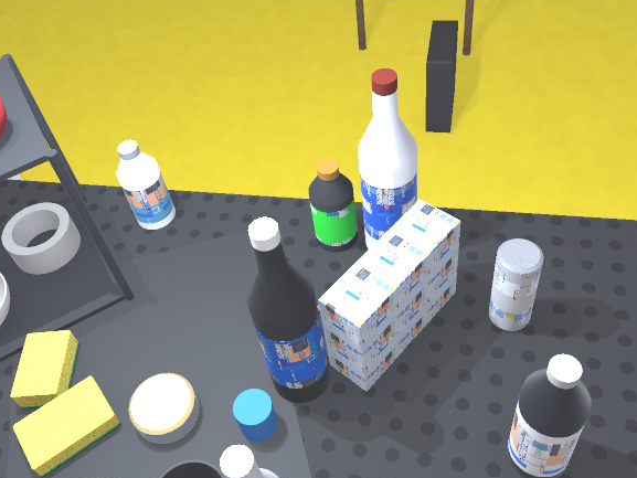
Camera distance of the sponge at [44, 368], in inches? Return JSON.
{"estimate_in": 36.2}

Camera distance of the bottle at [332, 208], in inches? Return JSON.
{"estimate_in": 38.0}

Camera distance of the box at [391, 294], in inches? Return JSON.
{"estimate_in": 31.5}

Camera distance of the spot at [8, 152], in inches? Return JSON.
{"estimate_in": 31.9}

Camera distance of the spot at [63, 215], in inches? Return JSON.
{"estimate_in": 42.2}

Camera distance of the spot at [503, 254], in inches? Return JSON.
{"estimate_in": 33.1}

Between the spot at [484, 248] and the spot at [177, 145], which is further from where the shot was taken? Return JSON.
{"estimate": "spot at [177, 145]"}

